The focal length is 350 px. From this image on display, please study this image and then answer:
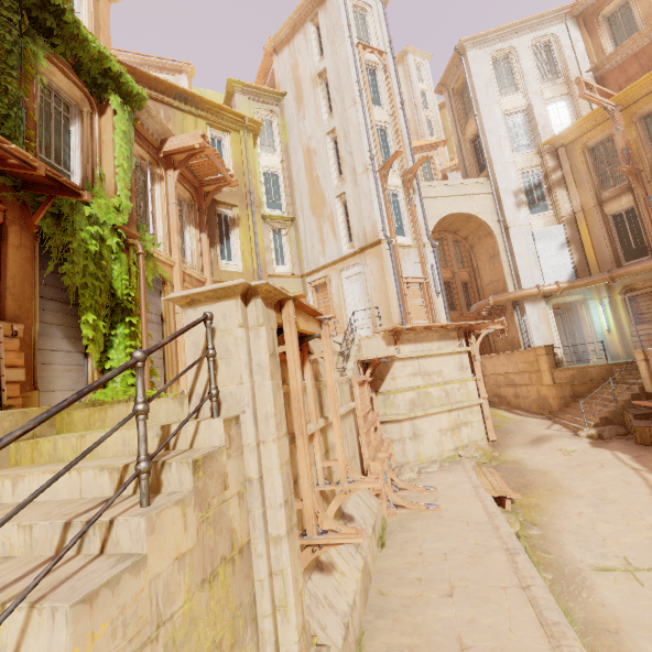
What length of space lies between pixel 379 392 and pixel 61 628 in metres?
12.1

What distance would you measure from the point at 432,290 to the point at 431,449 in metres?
7.88

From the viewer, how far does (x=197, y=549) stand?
2.48 meters

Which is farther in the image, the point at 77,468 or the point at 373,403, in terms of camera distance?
the point at 373,403

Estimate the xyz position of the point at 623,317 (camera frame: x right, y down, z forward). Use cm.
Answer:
(1461, -42, 1739)

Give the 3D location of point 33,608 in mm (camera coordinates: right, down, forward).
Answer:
(-1331, 1283, 1620)

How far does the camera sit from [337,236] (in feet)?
62.3

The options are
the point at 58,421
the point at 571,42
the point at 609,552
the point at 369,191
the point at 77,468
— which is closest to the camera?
the point at 77,468

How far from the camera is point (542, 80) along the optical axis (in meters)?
20.5

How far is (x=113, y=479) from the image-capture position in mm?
2681

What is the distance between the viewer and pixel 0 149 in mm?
5043

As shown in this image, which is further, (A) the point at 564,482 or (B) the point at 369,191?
(B) the point at 369,191

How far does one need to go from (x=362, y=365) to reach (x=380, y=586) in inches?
264

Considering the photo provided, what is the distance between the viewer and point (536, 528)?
28.7 feet

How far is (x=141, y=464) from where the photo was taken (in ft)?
7.45

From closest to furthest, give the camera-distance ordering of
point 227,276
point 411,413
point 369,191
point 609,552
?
1. point 609,552
2. point 411,413
3. point 227,276
4. point 369,191

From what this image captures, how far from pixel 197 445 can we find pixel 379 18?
85.6 feet

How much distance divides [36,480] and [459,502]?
9.26 m

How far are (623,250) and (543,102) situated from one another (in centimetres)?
968

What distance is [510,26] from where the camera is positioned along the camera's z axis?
20.7 metres

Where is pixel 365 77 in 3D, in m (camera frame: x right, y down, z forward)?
(2.08, -13.27, 18.57)

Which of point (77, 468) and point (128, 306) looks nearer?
point (77, 468)

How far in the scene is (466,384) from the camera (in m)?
14.6
